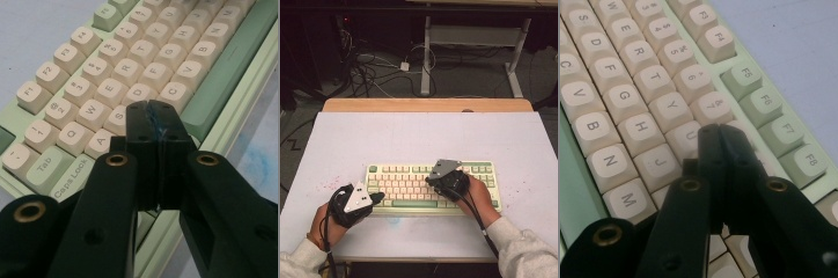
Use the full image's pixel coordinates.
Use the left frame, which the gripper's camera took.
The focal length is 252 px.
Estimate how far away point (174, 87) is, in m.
0.149
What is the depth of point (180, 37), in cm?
16.8
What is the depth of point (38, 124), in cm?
15.2
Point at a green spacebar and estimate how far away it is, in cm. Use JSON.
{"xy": [227, 72], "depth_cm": 14.8}
